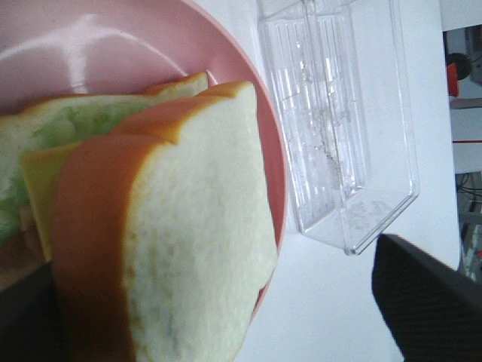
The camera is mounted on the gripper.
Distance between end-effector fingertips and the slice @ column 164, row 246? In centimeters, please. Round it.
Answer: 4 centimeters.
